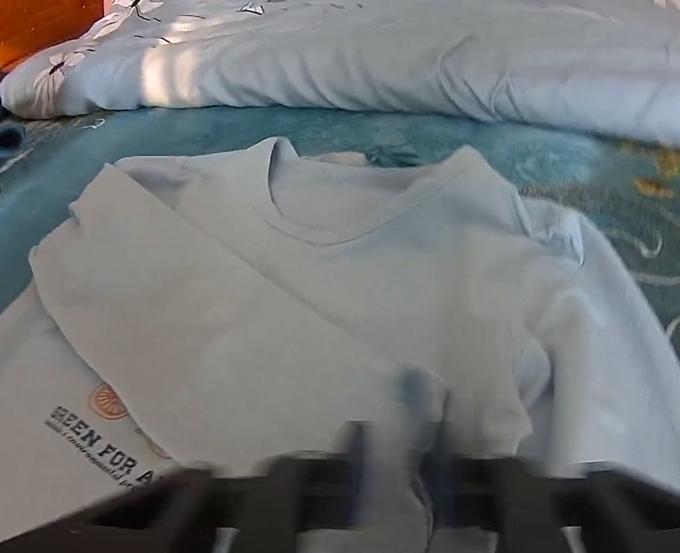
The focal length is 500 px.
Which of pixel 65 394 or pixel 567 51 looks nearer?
pixel 65 394

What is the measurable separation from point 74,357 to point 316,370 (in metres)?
0.132

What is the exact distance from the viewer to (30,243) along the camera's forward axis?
361mm

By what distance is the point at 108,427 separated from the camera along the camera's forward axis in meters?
0.199

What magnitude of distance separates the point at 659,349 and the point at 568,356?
39 mm

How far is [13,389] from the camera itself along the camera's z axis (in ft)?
0.734

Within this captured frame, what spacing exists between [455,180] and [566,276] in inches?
3.24

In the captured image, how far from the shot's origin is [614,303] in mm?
197

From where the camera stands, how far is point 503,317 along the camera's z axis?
0.201 metres

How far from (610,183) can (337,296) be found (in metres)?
0.214

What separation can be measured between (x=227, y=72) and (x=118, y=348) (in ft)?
1.177

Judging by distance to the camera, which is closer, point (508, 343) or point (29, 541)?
point (29, 541)

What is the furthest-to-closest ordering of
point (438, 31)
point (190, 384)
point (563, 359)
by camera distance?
point (438, 31), point (190, 384), point (563, 359)

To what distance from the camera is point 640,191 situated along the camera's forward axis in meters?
0.302

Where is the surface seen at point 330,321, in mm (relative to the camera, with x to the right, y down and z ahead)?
(-4, 20, 232)

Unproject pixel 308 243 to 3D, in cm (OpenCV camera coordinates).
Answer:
(-1.8, -1.8, 28.2)

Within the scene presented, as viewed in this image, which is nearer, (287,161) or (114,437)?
(114,437)

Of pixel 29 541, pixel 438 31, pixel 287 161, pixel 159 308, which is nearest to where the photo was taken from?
pixel 29 541

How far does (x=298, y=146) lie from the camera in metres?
0.419

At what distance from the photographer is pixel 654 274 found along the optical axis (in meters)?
0.235

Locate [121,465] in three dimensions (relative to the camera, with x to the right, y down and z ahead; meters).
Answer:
(-0.092, 0.075, 0.184)

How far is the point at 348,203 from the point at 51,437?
0.213 m

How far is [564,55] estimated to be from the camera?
1.315 ft
